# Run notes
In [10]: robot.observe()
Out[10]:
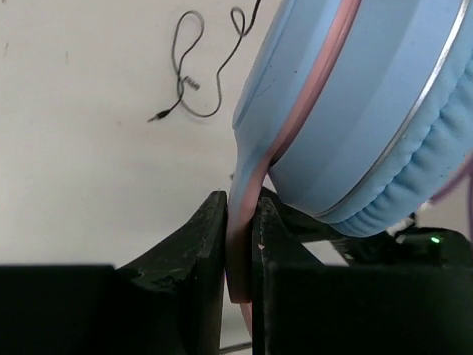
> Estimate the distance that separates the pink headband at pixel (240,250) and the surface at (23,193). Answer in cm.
40.4 centimetres
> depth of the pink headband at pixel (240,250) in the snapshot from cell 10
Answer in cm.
12.0 centimetres
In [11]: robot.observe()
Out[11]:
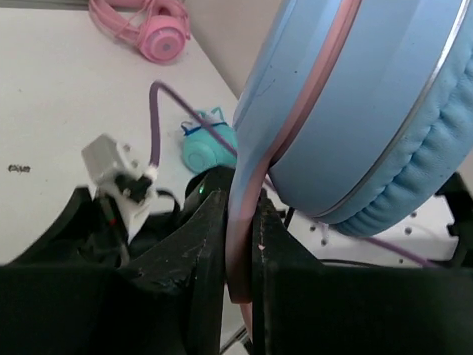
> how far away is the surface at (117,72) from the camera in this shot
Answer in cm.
78.8 centimetres
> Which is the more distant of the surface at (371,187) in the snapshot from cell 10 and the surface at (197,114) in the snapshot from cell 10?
the surface at (197,114) in the snapshot from cell 10
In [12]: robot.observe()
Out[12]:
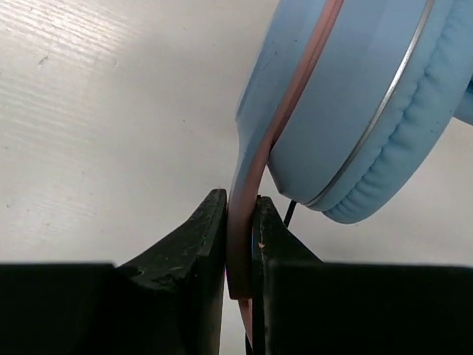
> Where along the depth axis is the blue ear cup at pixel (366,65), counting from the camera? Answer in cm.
9.2 centimetres
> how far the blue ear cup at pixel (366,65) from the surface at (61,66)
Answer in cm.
25.9 centimetres
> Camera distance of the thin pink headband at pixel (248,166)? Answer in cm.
11.8 centimetres
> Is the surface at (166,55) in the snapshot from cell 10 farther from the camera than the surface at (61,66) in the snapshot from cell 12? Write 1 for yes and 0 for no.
1
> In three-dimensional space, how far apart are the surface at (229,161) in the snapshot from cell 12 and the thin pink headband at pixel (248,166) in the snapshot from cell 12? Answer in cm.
22.5 centimetres
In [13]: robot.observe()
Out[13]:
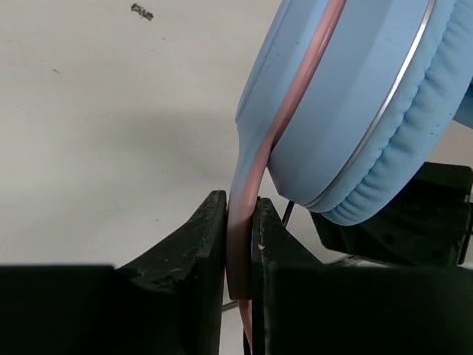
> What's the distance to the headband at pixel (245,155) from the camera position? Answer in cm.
11.8 centimetres
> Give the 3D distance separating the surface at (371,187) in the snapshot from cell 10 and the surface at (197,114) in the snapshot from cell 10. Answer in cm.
51.2 centimetres
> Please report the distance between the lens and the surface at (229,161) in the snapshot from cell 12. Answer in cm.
34.2 centimetres
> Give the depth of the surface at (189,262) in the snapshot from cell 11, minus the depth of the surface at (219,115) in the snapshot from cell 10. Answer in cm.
-52.6 centimetres
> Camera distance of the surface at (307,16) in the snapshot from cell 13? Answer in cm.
9.7 centimetres
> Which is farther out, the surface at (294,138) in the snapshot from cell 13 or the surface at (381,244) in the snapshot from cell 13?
the surface at (381,244) in the snapshot from cell 13
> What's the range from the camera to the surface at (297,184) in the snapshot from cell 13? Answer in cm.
11.4 centimetres
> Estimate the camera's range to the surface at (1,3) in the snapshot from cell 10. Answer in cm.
45.2 centimetres
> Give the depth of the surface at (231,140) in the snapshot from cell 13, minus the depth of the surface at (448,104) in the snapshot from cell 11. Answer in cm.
46.7 centimetres
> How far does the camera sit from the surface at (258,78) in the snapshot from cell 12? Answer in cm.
11.2 centimetres
